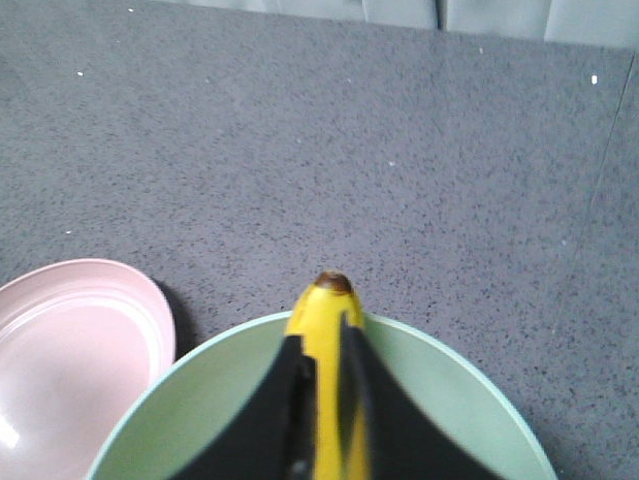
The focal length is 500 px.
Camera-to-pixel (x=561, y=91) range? 43.6 cm
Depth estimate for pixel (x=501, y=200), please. 38.0 cm
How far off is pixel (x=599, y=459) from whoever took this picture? 26.7 cm
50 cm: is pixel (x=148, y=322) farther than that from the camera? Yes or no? no
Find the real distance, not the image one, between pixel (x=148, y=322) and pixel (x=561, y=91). 38.6 cm
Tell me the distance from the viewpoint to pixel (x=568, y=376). 29.6 cm
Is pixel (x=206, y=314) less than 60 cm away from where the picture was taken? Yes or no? yes
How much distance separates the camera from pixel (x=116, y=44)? 64.4 cm
